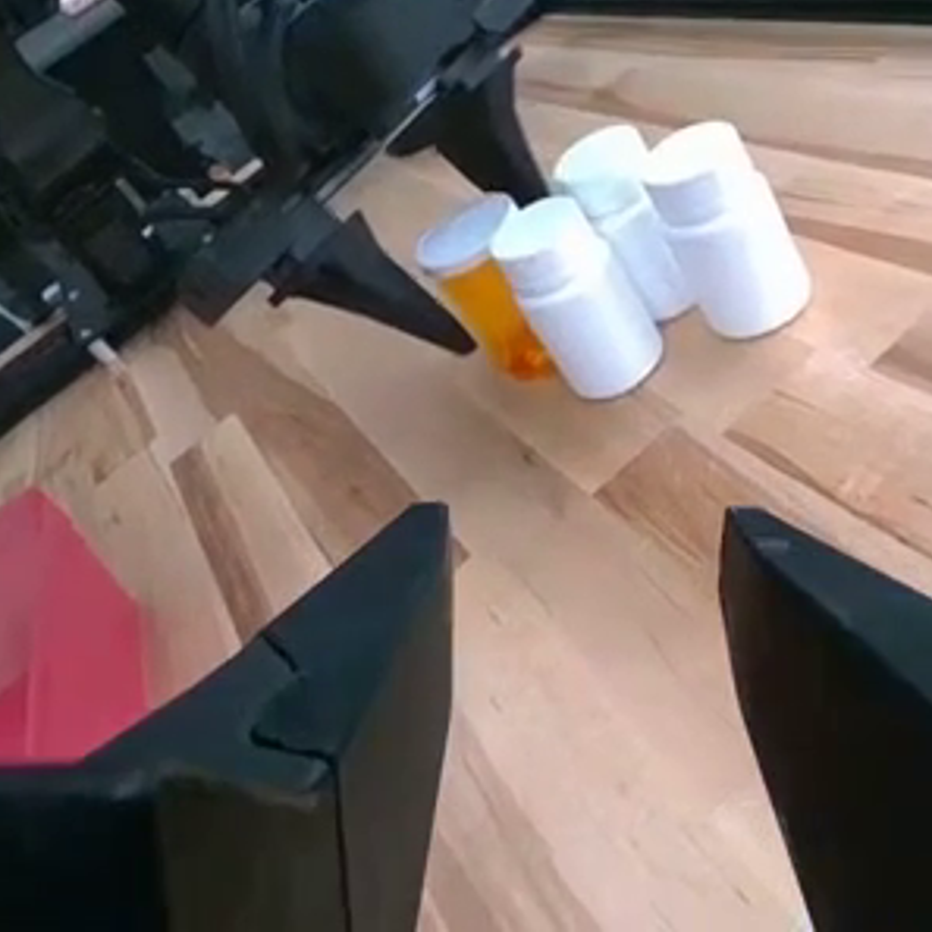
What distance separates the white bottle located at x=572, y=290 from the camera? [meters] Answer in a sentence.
It's about 0.361 meters away.
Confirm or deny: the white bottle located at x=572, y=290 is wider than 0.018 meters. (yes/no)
yes
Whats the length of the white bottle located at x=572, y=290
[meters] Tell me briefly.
Best guess, 0.078 meters.
